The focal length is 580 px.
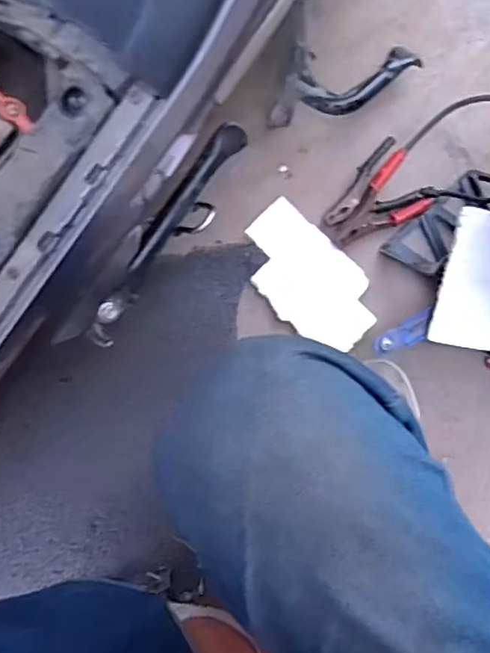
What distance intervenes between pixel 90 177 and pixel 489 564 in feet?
1.254

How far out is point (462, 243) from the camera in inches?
26.20

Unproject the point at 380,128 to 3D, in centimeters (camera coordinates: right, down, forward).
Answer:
(19.2, -27.4, 80.5)

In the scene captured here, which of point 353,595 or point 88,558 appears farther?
point 88,558

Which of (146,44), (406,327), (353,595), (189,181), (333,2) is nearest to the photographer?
(353,595)

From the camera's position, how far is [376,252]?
777 mm

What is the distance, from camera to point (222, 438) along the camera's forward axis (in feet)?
0.940

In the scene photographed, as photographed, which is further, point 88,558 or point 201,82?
point 88,558

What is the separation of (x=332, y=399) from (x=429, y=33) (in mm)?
688

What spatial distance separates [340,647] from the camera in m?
0.293

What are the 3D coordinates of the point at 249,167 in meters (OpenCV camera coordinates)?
(0.011, -0.209, 0.798)

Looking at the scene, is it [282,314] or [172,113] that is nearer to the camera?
[172,113]

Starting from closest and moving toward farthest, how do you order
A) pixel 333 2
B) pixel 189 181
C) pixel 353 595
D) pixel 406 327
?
pixel 353 595 → pixel 189 181 → pixel 406 327 → pixel 333 2

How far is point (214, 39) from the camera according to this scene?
0.446 m

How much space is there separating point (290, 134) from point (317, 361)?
562mm

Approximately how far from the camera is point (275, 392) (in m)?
0.295

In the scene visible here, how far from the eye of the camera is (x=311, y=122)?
81.1 cm

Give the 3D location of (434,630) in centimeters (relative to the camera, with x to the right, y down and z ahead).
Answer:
(9.9, 15.9, 27.9)

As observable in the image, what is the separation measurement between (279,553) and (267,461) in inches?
1.85

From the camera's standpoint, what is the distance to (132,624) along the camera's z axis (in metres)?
0.551

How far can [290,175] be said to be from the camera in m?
0.799

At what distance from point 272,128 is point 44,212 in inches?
17.28

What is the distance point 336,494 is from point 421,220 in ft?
1.903
